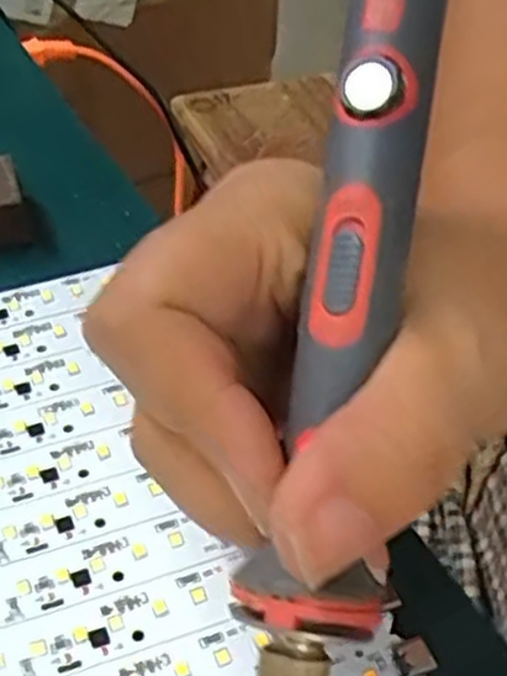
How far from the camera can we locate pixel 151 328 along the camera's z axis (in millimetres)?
153

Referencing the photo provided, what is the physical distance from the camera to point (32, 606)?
210 millimetres

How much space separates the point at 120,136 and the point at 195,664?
95.5 cm

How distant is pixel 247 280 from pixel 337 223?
19mm

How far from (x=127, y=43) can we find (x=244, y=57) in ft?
0.65

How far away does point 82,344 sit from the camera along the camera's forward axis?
0.27 m

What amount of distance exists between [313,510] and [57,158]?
10.37 inches

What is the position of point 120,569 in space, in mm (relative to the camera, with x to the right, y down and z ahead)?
(-34, 58, 218)

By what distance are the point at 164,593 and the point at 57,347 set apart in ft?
0.31

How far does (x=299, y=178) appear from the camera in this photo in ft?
0.56

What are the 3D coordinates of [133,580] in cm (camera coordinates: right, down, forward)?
(-3.0, 6.1, 21.6)

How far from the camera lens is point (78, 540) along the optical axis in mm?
224

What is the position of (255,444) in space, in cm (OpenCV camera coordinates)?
(0.0, 1.9, 15.3)

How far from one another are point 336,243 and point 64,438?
0.392 ft

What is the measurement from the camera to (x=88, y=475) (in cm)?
23.8

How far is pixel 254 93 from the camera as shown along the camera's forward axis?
0.86 metres

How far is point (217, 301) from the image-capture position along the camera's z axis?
0.521 feet

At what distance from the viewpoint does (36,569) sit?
21.7 cm
